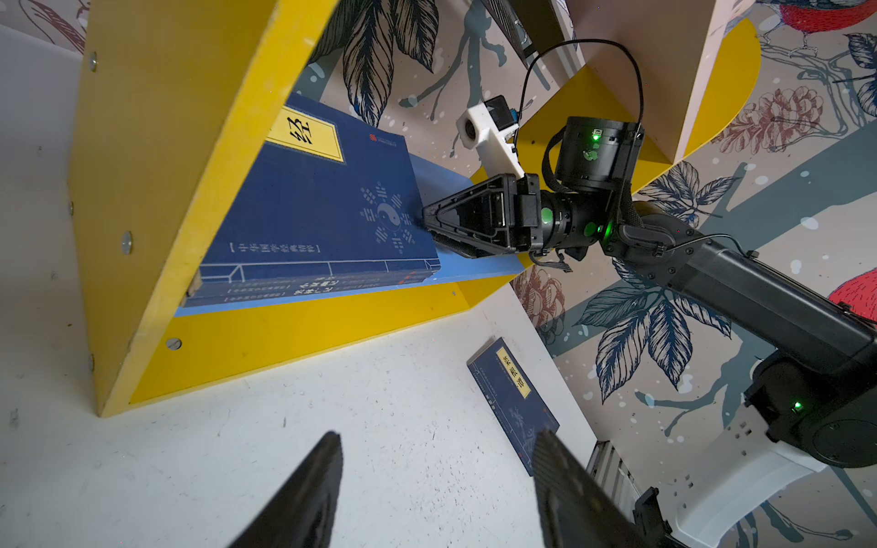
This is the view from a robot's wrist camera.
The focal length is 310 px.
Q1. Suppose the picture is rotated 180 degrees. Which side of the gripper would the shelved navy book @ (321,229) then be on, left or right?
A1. Right.

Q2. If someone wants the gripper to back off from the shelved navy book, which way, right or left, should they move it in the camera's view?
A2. Right.

